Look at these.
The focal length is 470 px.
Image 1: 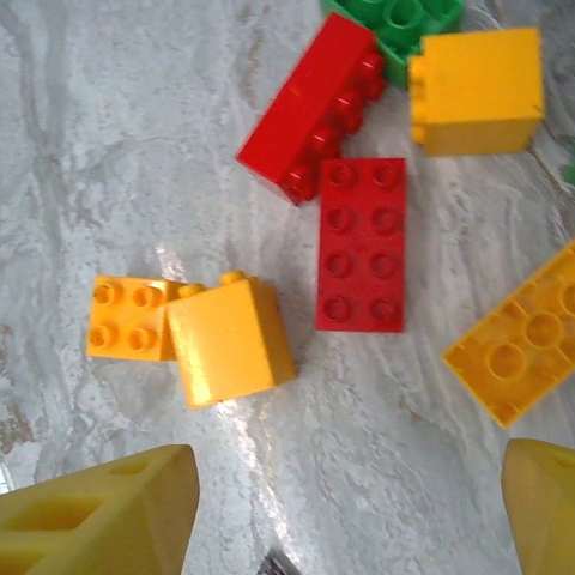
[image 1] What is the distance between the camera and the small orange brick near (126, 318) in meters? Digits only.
0.179
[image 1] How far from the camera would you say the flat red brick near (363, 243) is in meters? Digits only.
0.168
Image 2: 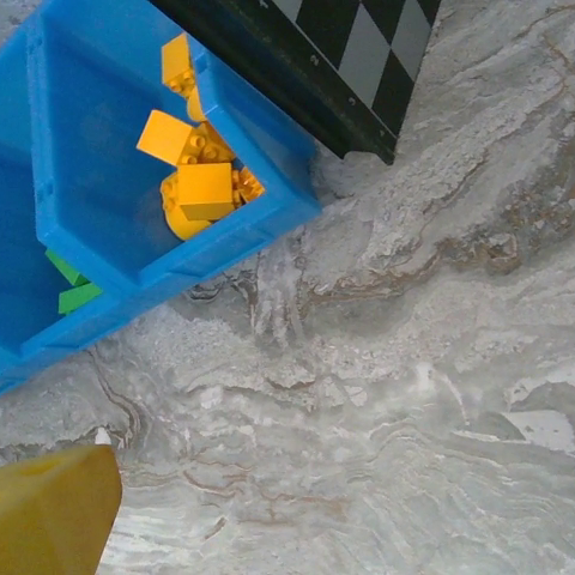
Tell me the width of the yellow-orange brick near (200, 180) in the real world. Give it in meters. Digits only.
0.041
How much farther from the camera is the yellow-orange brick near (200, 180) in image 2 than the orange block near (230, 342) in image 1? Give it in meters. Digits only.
0.183
